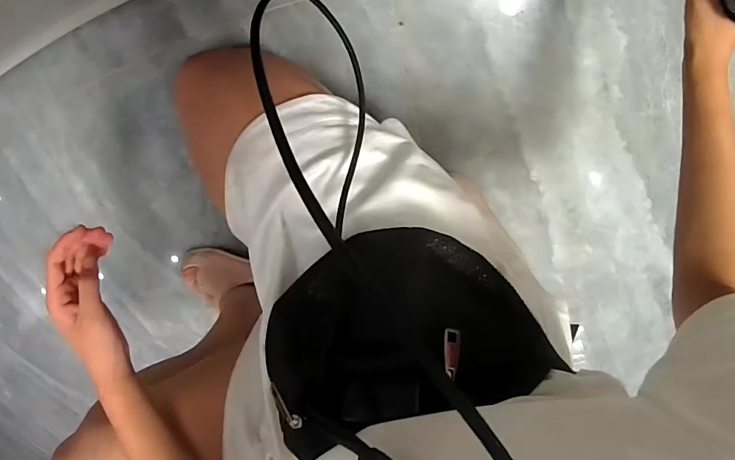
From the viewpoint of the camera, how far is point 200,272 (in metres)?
0.709

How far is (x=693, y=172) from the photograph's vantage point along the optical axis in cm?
29.8

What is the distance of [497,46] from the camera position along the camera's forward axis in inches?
20.37

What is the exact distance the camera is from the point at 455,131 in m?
0.594

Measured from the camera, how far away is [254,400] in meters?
0.417

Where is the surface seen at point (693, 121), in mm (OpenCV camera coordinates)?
(260, -92, 294)

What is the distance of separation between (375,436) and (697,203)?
30.1 cm

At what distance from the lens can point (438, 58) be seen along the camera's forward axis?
1.750 ft

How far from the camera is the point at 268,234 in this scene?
388 millimetres

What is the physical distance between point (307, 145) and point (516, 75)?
1.028 feet

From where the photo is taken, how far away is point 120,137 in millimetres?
608

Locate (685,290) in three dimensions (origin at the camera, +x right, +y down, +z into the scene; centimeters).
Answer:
(26.0, 5.0, 30.7)

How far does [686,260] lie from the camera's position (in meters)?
0.304

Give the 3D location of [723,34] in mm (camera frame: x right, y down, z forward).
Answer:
(273, -161, 254)

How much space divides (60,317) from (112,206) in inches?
16.84
